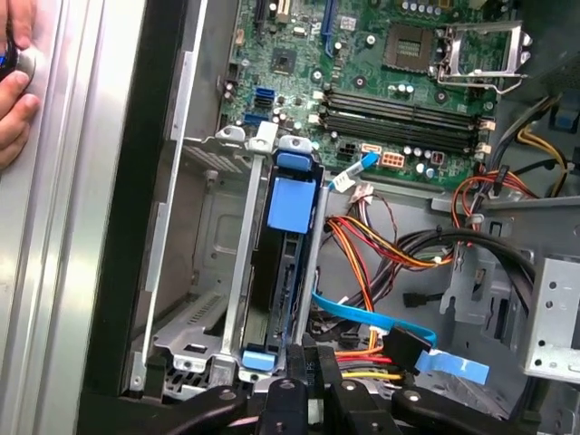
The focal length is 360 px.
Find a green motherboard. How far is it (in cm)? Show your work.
Location: (317, 67)
Endpoints: (230, 60), (496, 98)
Size in pixels = √((496 − 230)² + (98 − 60)²) = 269 px
Physical size ≈ 24.4 cm
Depth = focal length × physical size ÷ size in pixels = 360 × 24.4 ÷ 269 = 32.7 cm
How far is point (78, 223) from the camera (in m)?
0.35
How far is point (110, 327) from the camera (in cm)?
17.3
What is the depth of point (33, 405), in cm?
35.3
